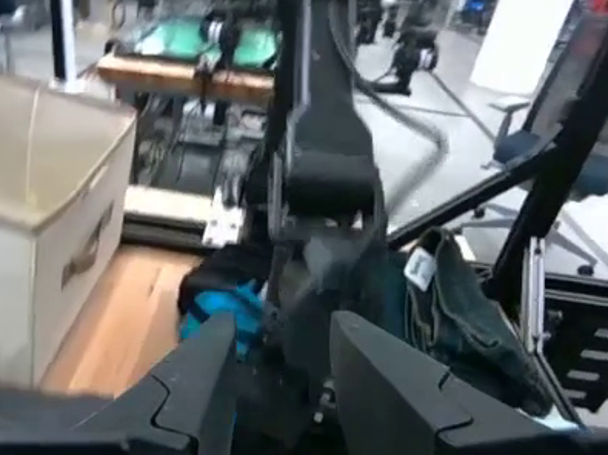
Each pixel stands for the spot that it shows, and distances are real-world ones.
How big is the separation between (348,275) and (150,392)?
23.4 cm

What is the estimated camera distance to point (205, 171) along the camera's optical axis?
8.733ft

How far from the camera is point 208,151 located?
113.08 inches

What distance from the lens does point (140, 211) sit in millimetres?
785

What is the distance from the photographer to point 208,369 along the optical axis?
7.3 cm

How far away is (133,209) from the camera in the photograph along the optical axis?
0.784 metres

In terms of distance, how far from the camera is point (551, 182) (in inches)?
26.70

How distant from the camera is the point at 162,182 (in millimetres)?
2474

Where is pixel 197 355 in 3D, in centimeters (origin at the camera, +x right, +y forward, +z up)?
(-1.7, 7.8, -2.1)

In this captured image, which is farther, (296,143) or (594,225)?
(594,225)

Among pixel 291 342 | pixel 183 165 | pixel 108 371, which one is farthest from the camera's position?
pixel 183 165

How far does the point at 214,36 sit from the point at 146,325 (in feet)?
3.804

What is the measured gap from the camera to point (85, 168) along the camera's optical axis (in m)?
0.643

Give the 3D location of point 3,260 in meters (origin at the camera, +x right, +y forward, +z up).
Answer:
(-0.247, 0.381, -0.027)

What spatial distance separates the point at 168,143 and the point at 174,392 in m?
2.920

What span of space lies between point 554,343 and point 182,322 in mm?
570

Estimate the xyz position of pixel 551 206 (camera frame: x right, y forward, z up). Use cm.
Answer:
(31.9, 69.5, 2.6)

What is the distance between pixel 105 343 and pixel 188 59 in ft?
4.816

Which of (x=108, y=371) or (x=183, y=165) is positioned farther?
(x=183, y=165)

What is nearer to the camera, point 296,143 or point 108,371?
point 296,143

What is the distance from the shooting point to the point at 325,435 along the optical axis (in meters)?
0.476

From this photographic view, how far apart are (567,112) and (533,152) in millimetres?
57

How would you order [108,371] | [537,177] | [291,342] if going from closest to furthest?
[291,342]
[108,371]
[537,177]
